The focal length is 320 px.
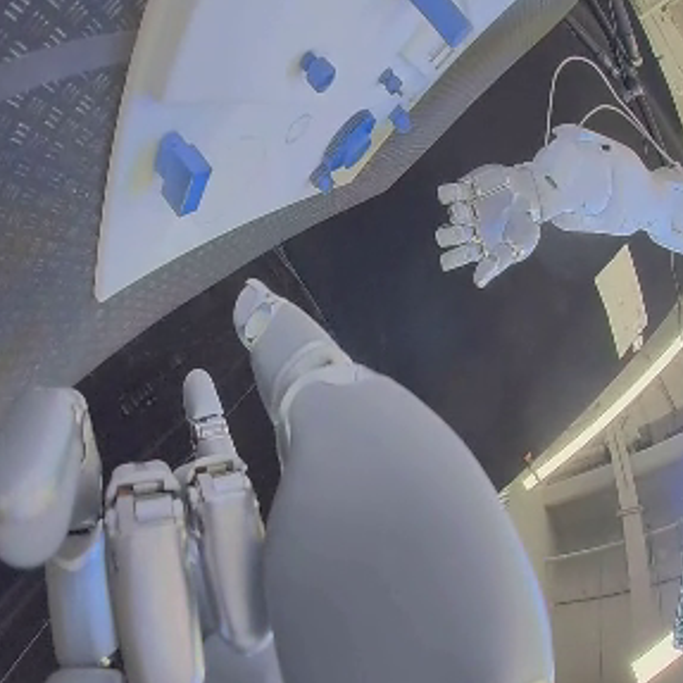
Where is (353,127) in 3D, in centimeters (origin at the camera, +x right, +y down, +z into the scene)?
(1.5, -16.5, 29.2)

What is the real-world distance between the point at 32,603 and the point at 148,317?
64.9 cm

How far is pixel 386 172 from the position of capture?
2.144 ft

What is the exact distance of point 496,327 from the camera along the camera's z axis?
1.14 meters

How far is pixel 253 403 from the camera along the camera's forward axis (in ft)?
2.92

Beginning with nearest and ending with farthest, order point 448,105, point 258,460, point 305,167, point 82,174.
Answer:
point 82,174 → point 305,167 → point 448,105 → point 258,460

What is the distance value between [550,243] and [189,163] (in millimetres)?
1264

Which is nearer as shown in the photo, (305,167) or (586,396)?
(305,167)

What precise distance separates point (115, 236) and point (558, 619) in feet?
10.96

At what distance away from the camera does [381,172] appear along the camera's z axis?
61.5 cm

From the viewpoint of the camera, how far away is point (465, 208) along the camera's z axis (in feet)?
1.31

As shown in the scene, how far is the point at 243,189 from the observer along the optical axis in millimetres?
236

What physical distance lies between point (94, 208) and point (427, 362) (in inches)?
44.66

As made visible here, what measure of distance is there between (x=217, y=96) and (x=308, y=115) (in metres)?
0.12

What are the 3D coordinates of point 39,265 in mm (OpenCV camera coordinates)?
(-138, -37, 108)

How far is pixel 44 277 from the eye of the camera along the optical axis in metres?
0.12

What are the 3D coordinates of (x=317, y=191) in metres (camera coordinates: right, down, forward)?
(-0.027, -0.154, 0.402)

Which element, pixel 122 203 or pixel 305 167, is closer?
pixel 122 203

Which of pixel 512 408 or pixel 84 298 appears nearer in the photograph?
pixel 84 298

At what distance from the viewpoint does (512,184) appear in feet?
1.25

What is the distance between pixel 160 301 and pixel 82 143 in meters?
0.19

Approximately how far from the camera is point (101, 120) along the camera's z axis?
0.311ft

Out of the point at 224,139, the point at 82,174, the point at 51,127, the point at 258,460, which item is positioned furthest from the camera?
the point at 258,460
